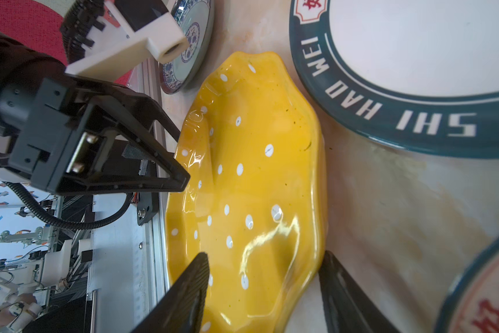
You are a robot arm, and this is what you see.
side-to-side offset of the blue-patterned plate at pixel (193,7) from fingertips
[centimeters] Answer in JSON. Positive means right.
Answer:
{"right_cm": -9.6}
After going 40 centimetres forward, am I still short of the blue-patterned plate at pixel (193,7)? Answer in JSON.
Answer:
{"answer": false}
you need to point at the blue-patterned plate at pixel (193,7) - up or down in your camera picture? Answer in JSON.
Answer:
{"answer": "up"}
